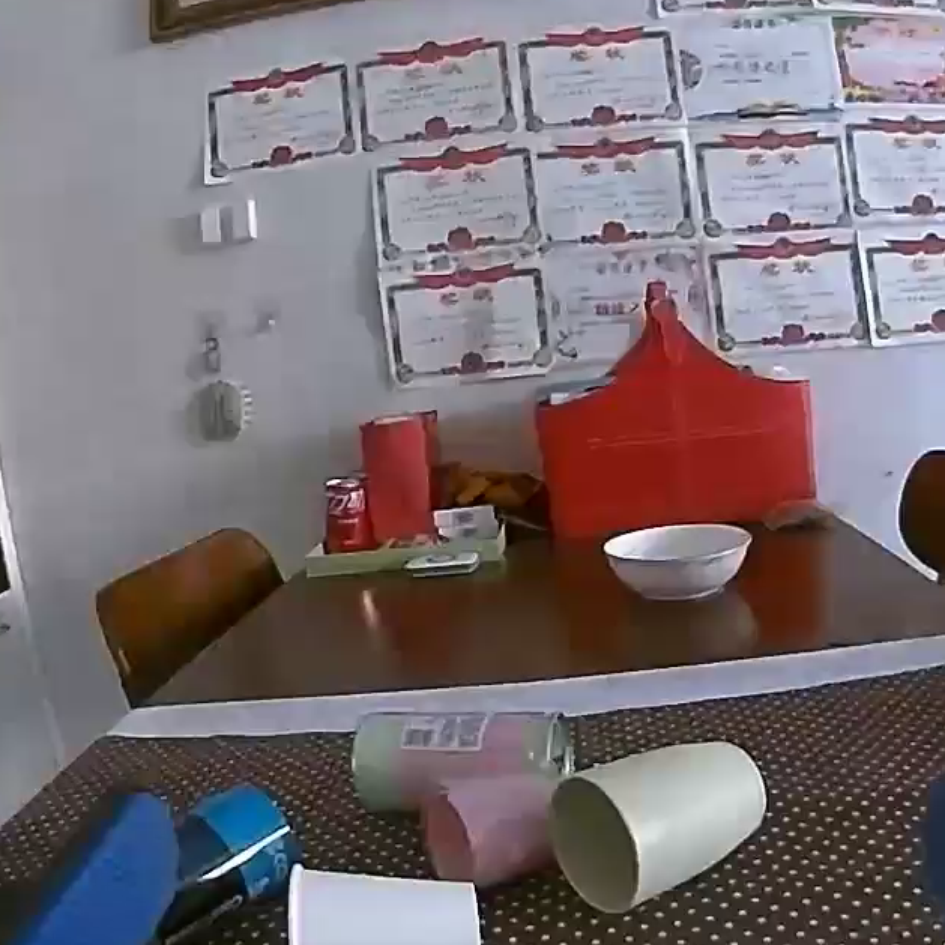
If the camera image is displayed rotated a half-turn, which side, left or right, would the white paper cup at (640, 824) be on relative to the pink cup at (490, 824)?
left
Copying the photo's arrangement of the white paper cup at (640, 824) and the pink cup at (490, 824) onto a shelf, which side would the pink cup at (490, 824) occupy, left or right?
left
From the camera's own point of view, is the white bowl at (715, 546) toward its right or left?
right
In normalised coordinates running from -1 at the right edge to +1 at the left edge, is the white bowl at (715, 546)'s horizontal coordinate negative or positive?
negative
